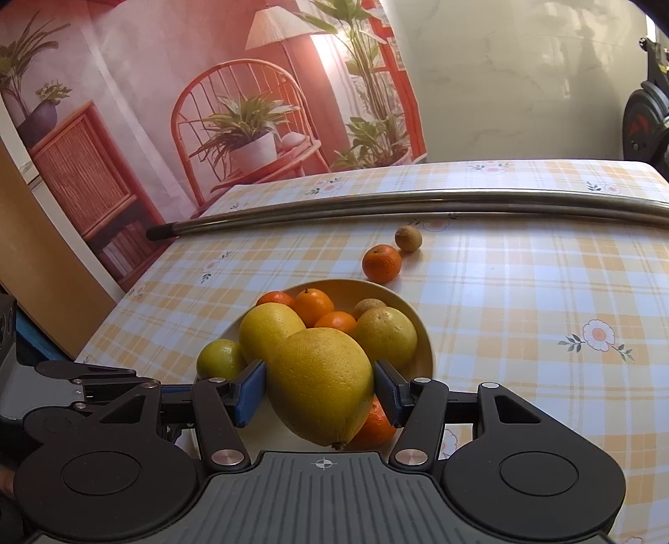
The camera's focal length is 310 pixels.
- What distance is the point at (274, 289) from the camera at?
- 356 mm
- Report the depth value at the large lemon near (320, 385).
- 114 mm
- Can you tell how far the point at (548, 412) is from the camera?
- 153 mm
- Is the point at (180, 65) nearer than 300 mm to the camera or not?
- No
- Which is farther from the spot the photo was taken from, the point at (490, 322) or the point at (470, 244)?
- The point at (470, 244)
